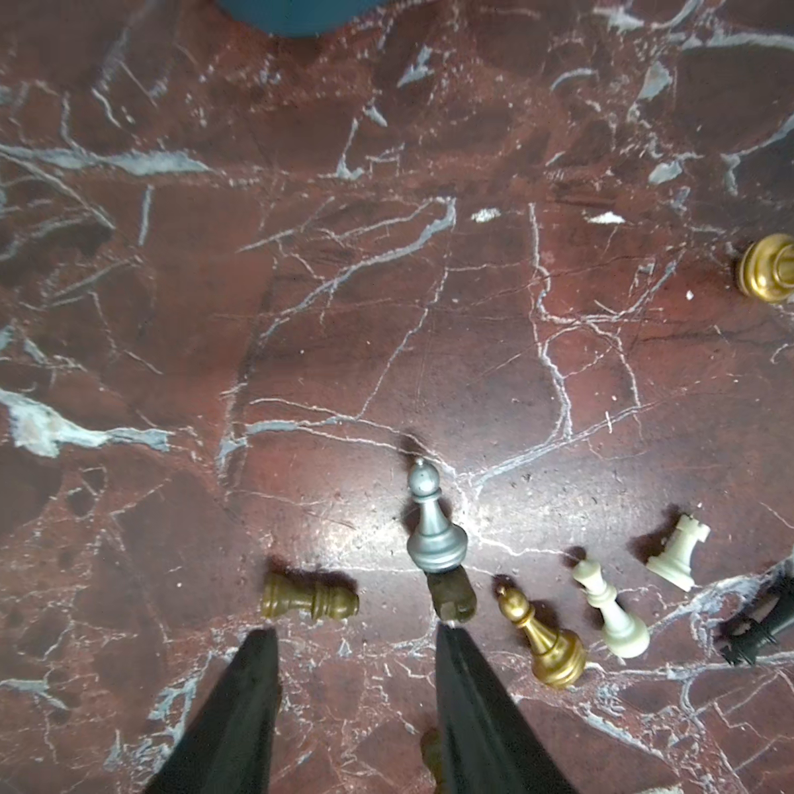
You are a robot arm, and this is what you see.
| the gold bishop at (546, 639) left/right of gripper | Right. |
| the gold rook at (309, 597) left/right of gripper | Left. |
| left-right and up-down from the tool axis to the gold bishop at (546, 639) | 8 cm right, 9 cm down. |
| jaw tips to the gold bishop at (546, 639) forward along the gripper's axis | 7 cm. |
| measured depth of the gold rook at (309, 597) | 19 cm. |
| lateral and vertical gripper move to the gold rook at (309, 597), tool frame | 2 cm left, 7 cm down. |
